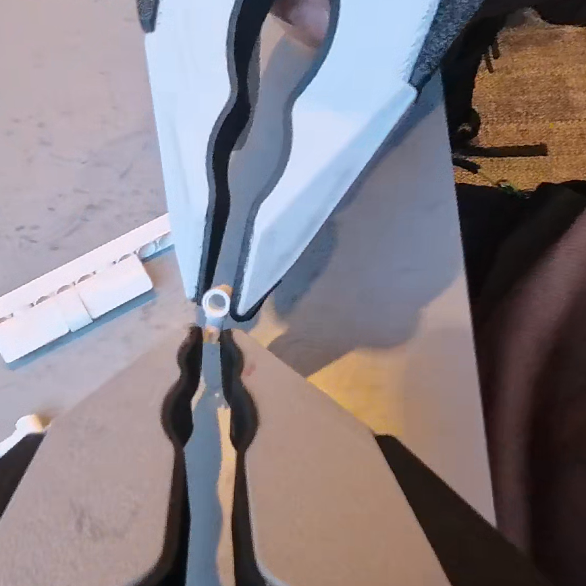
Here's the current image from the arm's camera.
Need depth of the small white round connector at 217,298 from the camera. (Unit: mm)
145 millimetres
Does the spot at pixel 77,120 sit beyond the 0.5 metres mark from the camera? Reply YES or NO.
NO
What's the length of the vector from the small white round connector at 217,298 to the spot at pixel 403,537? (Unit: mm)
85 millimetres
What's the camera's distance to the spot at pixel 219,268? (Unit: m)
0.196 metres
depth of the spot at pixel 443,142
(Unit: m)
0.224 metres
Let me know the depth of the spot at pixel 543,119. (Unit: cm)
120.2 centimetres
